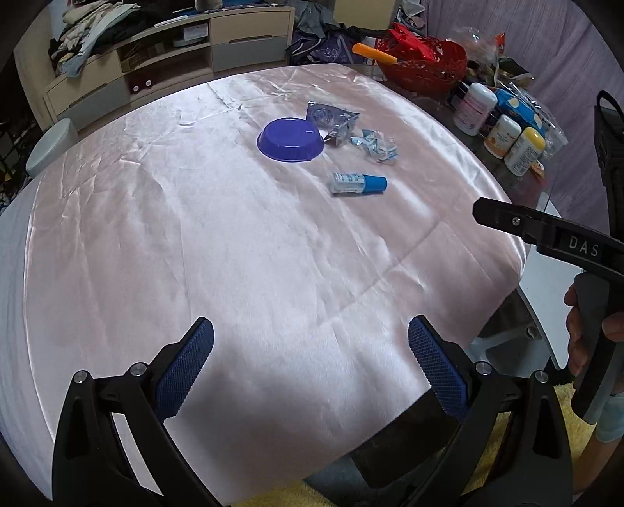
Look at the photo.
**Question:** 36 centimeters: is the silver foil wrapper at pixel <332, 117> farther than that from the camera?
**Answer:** No.

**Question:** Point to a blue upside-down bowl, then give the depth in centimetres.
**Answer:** <291, 139>, 24 centimeters

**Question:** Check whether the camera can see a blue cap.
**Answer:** Yes.

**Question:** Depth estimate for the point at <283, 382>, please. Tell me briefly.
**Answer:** Along the camera's viewing axis, the point at <283, 382> is 14 centimeters out.

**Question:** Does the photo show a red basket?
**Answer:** Yes.

